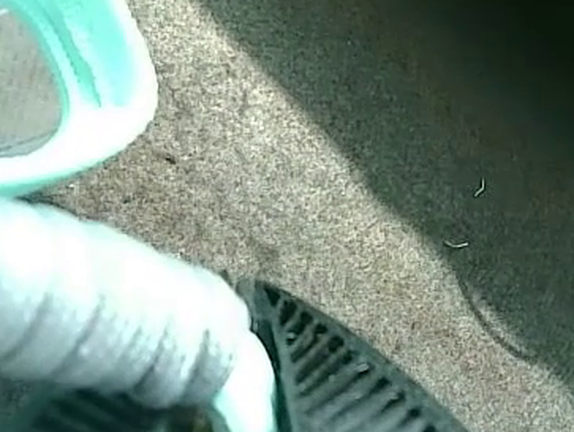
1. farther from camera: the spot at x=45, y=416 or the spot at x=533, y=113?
spot at x=533, y=113
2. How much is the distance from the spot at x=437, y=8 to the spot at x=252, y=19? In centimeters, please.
8.4
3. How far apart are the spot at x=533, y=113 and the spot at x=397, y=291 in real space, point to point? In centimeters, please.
10.5
